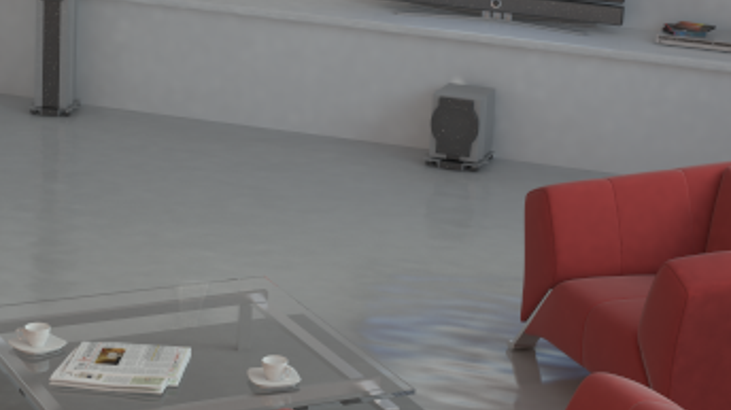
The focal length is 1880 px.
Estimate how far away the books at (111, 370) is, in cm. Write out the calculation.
Opposite edges: (61, 363), (185, 369)
Real size ≈ 38.2 cm
Size in the image = √((185 − 61)² + (369 − 363)²) = 124 px
Depth = focal length × real size / size in the image = 1880 × 38.2 / 124 = 579.2 cm
